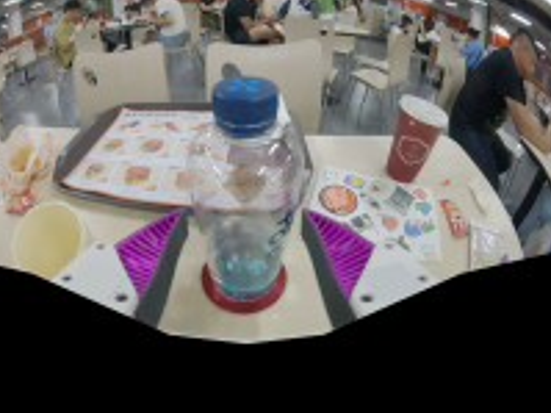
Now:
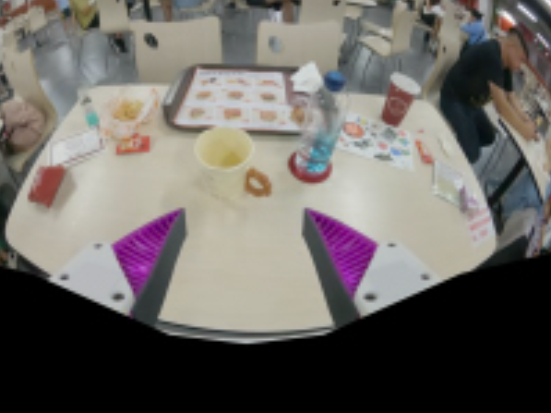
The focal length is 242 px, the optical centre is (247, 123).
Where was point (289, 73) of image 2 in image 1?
hidden
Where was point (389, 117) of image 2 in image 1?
[398, 170]
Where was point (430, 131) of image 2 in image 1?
[458, 180]
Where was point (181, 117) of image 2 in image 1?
[74, 176]
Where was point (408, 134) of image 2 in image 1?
[429, 193]
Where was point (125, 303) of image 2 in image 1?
on the gripper
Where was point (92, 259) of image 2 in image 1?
on the gripper
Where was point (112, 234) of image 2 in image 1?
out of view
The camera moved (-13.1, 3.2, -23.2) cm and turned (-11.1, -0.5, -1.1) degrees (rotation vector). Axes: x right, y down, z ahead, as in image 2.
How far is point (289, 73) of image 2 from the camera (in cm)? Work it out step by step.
Match in image 1: hidden, so can't triangulate
Depth ≈ 73.2 cm
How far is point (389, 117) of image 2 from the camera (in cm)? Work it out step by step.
Match in image 1: (398, 170)
Lens distortion: too large to triangulate
Depth ≈ 56.5 cm
